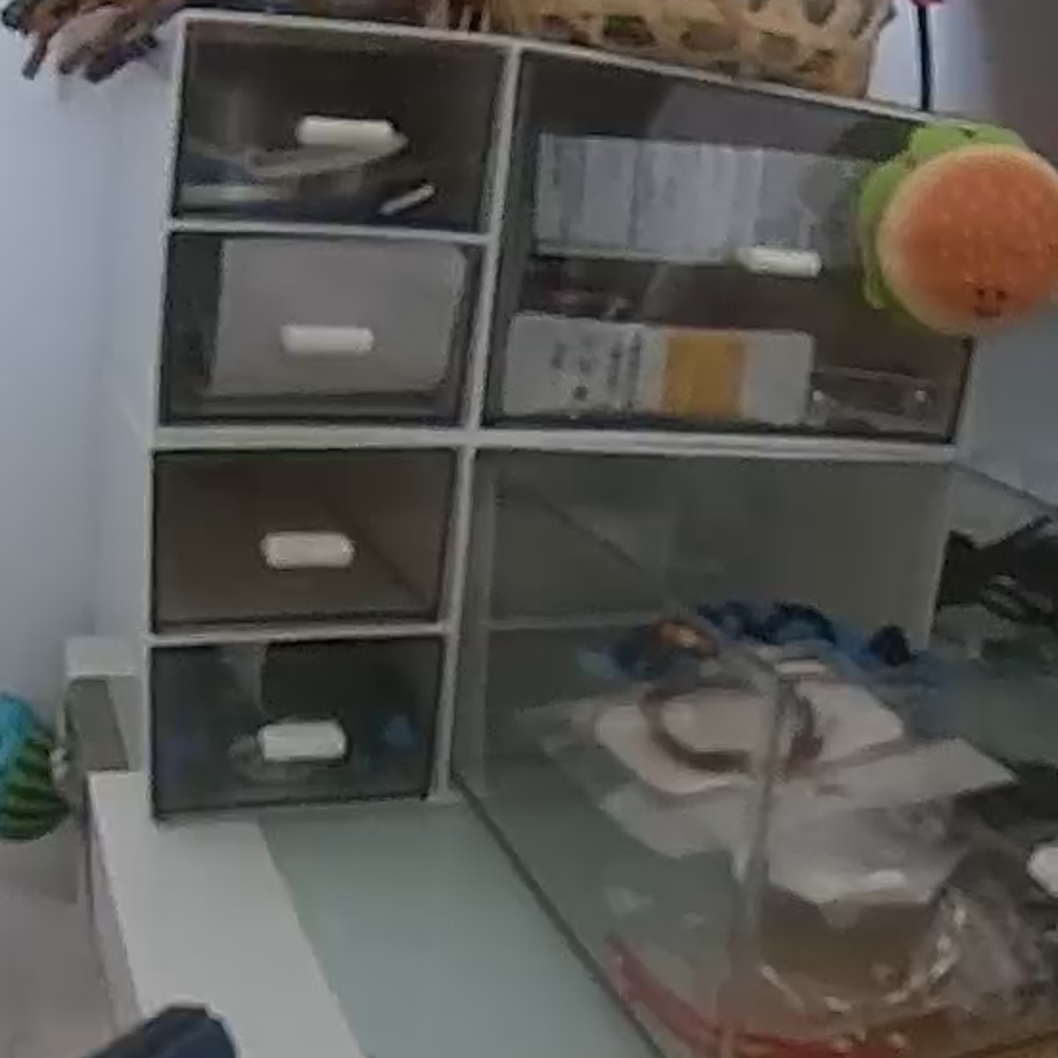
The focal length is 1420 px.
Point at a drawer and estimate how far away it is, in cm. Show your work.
Pixel: (253, 537)
Opposite edges: (301, 452), (303, 621)
Size in the image = √((303 - 301)² + (621 - 452)²) = 169 px
Real size ≈ 3.9 cm
Depth = focal length × real size / size in the image = 1420 × 3.9 / 169 = 32.8 cm
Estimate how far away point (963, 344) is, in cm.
37.6
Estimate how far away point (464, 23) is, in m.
0.333
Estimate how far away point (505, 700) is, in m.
0.353
